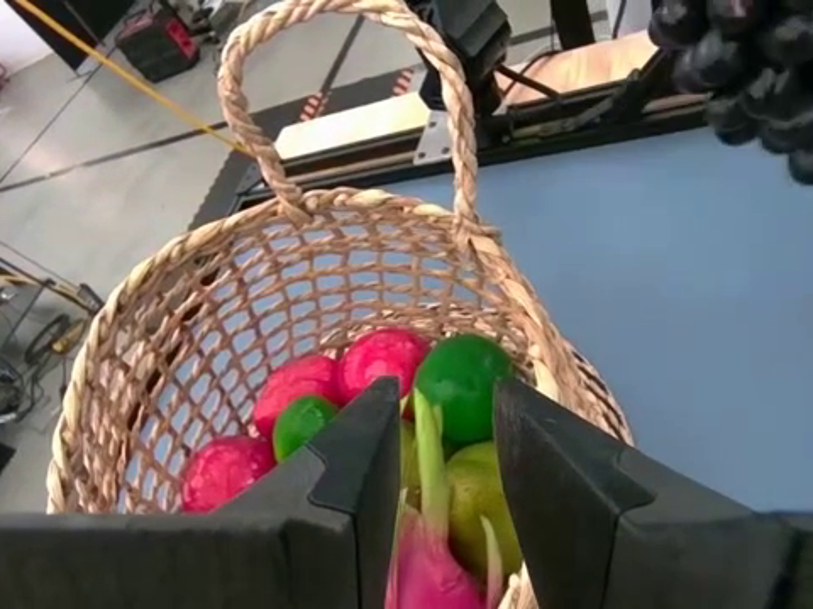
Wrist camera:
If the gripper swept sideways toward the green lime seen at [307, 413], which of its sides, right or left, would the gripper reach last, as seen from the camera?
left
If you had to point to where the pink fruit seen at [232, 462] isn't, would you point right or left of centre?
right
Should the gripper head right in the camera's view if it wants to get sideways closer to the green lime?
no
